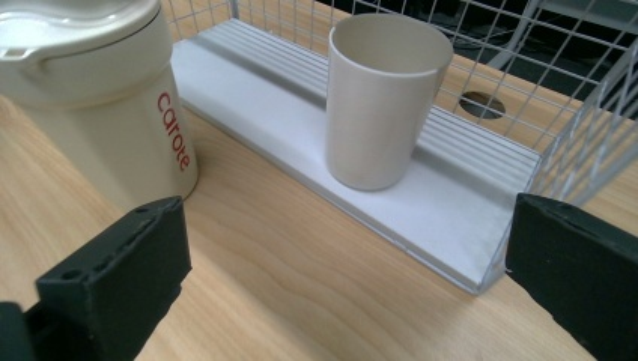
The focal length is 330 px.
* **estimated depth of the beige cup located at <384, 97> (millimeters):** 178
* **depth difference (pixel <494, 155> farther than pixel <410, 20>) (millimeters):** 75
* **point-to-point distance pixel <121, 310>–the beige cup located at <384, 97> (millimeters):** 155
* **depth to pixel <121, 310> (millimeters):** 58
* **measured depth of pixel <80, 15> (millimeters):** 143
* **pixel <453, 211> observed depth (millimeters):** 240
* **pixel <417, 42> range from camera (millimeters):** 210
